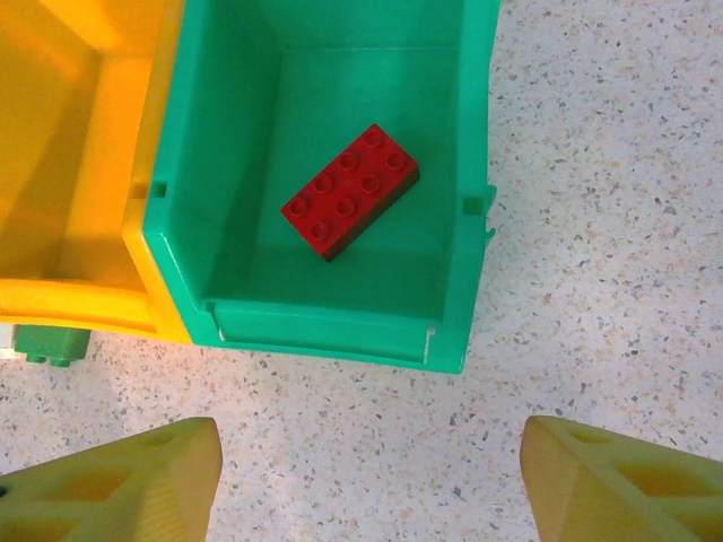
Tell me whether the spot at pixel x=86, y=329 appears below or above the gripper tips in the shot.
above
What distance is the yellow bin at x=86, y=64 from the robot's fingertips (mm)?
294 millimetres
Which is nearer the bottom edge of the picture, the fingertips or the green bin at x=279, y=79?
the fingertips
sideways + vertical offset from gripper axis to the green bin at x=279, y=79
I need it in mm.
left: 49 millimetres / up: 62 millimetres
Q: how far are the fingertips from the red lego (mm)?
141 millimetres
